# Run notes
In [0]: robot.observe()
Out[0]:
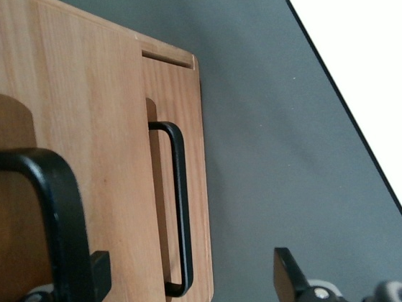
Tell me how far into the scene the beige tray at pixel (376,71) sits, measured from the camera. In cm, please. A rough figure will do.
Approx. 28 centimetres
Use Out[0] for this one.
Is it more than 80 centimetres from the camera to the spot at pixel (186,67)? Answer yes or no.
No
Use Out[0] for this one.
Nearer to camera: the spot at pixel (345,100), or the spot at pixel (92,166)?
The spot at pixel (92,166)
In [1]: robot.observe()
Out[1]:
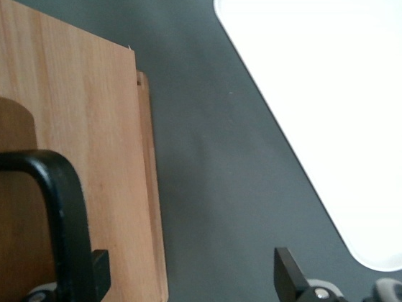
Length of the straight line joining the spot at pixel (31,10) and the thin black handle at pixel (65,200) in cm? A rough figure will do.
Approx. 10 centimetres
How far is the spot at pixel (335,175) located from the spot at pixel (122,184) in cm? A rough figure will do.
Approx. 24 centimetres
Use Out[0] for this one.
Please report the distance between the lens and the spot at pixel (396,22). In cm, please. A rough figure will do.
Approx. 27 centimetres
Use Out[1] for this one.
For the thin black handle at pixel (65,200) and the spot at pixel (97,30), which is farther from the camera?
The spot at pixel (97,30)
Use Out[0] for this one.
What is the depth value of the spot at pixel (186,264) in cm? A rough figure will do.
Approx. 26 centimetres
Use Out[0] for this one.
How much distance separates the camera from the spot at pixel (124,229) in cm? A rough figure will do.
Approx. 18 centimetres
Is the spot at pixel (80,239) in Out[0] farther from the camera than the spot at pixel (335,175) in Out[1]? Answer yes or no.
No
